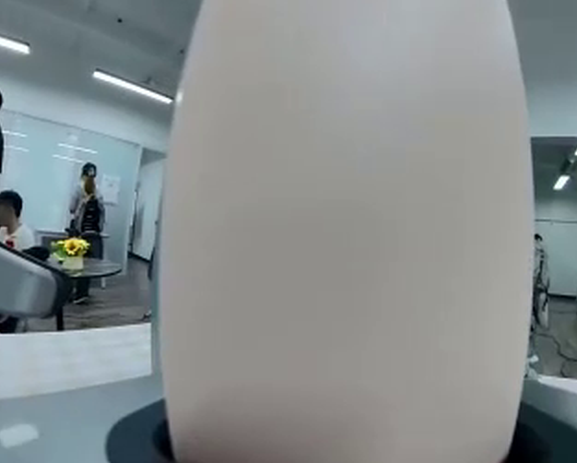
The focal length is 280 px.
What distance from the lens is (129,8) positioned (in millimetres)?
2997

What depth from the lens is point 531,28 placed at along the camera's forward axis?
169.5 centimetres

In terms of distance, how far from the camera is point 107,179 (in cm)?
455.5

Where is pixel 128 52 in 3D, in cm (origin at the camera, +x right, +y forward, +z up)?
(-271.7, 393.5, 281.7)

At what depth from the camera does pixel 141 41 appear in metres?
3.695

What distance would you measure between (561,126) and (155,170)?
627.3 centimetres

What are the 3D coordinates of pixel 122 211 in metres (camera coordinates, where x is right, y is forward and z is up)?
(-2.942, 4.775, 0.343)

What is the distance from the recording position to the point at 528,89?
70.07 inches

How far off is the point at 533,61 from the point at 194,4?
3.901m

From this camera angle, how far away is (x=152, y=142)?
503.0cm

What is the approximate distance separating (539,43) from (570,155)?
2561mm

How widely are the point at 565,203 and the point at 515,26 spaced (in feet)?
14.016

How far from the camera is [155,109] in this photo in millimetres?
4963

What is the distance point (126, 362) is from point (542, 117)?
305.4 centimetres

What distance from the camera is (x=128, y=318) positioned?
9.049 feet

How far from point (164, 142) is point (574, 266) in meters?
8.501

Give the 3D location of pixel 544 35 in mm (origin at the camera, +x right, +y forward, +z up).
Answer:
(2351, 1616, 1943)

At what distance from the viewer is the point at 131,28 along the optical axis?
11.184ft
